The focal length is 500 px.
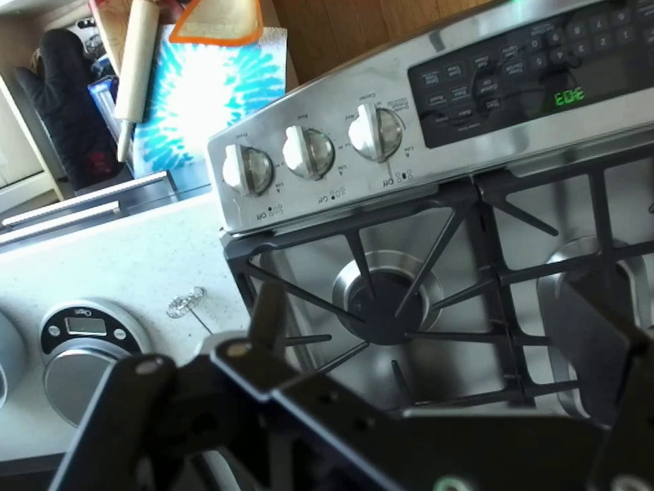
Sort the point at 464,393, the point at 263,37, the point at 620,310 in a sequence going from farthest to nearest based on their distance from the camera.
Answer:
the point at 263,37 > the point at 464,393 > the point at 620,310

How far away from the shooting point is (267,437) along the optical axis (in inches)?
3.90

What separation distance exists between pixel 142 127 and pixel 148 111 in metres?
0.04

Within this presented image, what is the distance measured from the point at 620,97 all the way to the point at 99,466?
0.52 m

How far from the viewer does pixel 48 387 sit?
65.9 cm

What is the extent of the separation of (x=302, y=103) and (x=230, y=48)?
0.61m

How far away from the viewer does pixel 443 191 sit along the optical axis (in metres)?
0.50

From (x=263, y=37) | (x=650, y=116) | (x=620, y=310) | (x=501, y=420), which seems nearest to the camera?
(x=501, y=420)

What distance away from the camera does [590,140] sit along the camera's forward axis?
1.543ft

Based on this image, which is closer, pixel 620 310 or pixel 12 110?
pixel 620 310

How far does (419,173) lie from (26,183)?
1.10m

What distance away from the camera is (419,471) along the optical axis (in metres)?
0.07

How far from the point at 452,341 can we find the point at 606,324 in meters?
0.48

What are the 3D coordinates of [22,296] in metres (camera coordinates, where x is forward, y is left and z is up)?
(0.652, 0.399, -0.067)

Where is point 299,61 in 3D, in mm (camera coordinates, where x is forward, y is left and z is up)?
(1374, 76, 504)

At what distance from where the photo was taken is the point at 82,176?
47.60 inches

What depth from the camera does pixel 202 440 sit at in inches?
4.49

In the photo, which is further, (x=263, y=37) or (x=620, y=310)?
(x=263, y=37)

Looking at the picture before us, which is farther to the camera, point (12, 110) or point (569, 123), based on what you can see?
point (12, 110)

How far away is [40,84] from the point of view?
114.4 centimetres

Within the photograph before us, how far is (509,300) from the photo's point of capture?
1.809ft

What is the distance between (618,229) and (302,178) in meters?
0.32

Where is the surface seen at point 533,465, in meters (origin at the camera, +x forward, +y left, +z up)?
(0.084, -0.035, -0.037)
